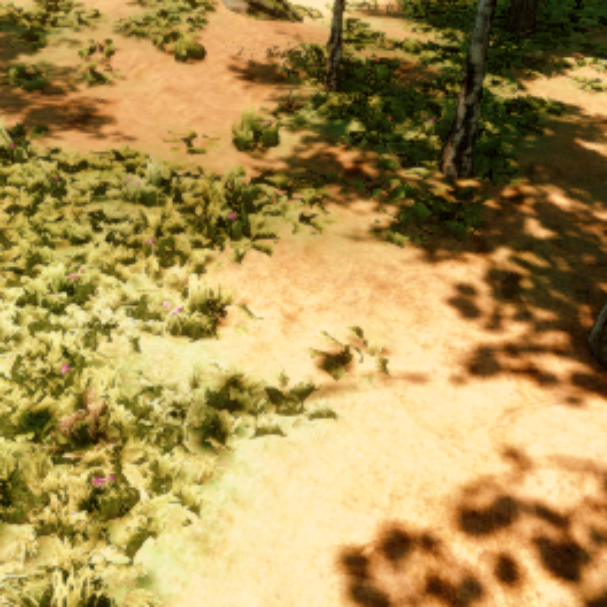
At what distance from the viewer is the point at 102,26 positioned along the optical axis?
13083 millimetres

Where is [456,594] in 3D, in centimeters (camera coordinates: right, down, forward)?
(94, 175, 504)

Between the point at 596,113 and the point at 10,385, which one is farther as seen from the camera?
the point at 596,113

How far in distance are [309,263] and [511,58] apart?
29.8 feet

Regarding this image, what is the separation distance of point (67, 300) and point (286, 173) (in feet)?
11.9

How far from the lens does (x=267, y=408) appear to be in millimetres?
6022

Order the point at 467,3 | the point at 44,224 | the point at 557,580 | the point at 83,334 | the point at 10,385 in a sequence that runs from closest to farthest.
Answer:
the point at 557,580, the point at 10,385, the point at 83,334, the point at 44,224, the point at 467,3

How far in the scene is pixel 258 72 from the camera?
1260 centimetres

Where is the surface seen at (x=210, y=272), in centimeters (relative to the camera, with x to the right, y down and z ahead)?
(-97, -37, 758)

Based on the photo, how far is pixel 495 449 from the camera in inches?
238

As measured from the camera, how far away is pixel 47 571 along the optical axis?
15.1ft

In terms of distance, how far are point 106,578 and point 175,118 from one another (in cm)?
787

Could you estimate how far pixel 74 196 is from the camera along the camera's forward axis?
8654mm

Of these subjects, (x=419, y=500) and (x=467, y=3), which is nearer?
(x=419, y=500)

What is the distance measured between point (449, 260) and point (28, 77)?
758 centimetres

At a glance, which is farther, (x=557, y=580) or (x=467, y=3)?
(x=467, y=3)

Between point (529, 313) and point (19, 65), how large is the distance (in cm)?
908

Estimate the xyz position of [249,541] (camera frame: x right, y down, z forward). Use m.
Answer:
(-0.36, 1.47, 5.08)

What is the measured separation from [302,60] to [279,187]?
5.00m

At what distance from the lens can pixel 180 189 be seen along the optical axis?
8995 millimetres

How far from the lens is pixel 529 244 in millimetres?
8511

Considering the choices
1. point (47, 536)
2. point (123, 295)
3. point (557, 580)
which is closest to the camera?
point (47, 536)

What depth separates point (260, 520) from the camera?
520 centimetres
